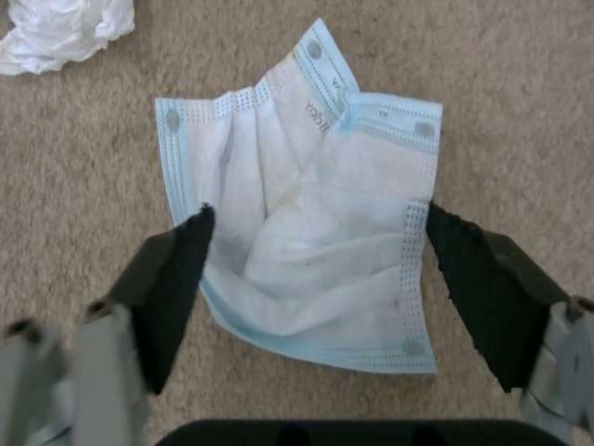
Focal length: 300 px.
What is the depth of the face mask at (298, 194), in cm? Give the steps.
Physical span ≈ 11.4 cm
Edge pixels: (167, 192), (430, 198)
Span in pixels = √((430 − 167)² + (198 − 192)²) = 263 px
Distance = focal length × physical span ÷ span in pixels = 300 × 11.4 ÷ 263 = 13.0 cm
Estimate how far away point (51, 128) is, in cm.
15.9
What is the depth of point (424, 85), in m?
0.14
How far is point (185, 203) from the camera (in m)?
0.14
